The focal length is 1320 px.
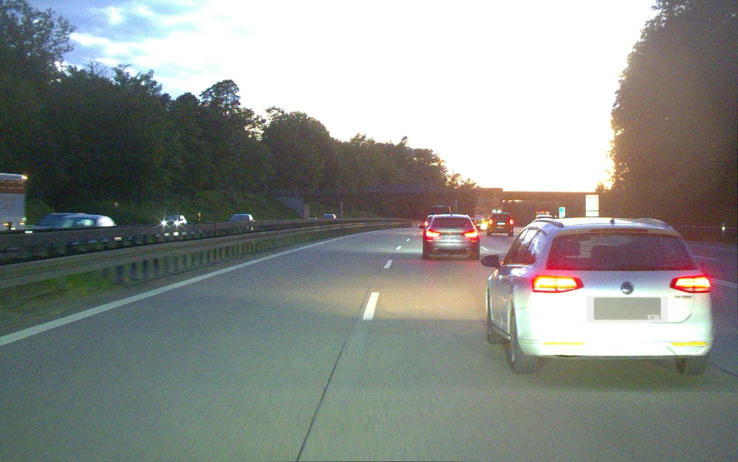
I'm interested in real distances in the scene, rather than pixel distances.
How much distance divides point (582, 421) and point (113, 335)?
777 centimetres

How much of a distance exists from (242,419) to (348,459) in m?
1.73

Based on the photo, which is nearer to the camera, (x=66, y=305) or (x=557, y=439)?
(x=557, y=439)

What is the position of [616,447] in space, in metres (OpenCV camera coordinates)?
(1.59, 1.40, 8.38)

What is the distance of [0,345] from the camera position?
14623 millimetres

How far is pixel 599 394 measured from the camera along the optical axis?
10629 millimetres

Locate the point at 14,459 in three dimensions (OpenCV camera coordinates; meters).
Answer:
(-2.12, 1.39, 7.91)

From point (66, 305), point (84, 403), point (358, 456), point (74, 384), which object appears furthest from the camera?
point (66, 305)

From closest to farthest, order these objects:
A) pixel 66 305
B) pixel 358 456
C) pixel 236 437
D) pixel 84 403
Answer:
pixel 358 456 → pixel 236 437 → pixel 84 403 → pixel 66 305

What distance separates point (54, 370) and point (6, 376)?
0.65 meters

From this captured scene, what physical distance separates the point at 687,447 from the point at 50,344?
8338 mm

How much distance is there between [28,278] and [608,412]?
10.8 m

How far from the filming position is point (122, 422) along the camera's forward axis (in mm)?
9301

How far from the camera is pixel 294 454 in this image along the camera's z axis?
8.12 metres

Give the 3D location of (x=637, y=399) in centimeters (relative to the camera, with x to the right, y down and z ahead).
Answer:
(215, 136, 1043)

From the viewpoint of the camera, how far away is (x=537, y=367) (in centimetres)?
1100

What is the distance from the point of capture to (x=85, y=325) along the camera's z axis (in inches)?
669

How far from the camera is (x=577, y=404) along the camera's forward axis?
1026 centimetres

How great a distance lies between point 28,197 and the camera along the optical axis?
261ft

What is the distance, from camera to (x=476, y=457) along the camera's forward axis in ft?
26.6

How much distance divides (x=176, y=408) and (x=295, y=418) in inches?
42.2

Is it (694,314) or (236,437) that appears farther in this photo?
(694,314)

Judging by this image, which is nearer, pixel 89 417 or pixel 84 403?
pixel 89 417
